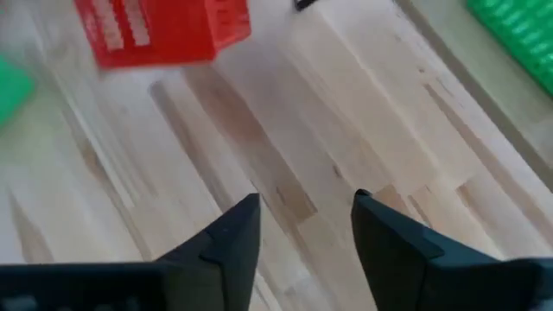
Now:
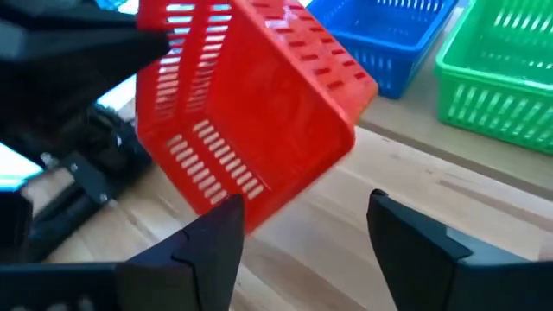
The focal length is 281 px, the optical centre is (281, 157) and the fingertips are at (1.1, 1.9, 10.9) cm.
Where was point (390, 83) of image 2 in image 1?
out of view
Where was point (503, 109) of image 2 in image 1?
[545, 8]
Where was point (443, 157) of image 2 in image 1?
[444, 58]
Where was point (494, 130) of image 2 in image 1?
[515, 37]
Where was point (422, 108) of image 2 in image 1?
out of view
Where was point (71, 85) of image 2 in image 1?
out of view
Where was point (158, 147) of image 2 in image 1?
out of view
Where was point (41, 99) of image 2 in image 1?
out of view
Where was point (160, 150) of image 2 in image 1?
out of view
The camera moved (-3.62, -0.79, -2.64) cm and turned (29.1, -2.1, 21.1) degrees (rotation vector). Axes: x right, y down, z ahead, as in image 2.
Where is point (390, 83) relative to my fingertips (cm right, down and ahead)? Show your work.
Same point in image 1: out of view, so can't triangulate
Depth by eye ≈ 25.1 cm
Right of the camera = (x − centre x) × depth ÷ focal length = (390 − 281) × 25.1 ÷ 281 = 9.7 cm
Down from the camera = (y − centre y) × depth ÷ focal length = (83 − 157) × 25.1 ÷ 281 = -6.6 cm
Offset = (right, down, depth) − fingertips = (9.7, -6.6, 25.1) − (1.1, 1.9, 10.9) = (8.6, -8.5, 14.2) cm
Between the fingers? no
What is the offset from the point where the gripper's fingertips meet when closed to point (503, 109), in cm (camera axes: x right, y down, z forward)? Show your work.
Same point in image 1: (545, 8)
Lens distortion: small, but the shift is too small to rely on once the turn is undone
Depth by eye ≈ 18.4 cm
Right of the camera ≈ 14.7 cm
Down from the camera ≈ -3.2 cm
Offset = (right, down, depth) − fingertips = (14.7, -3.2, 18.4) − (1.1, 1.9, 10.9) = (13.6, -5.1, 7.5) cm
Between the fingers? no
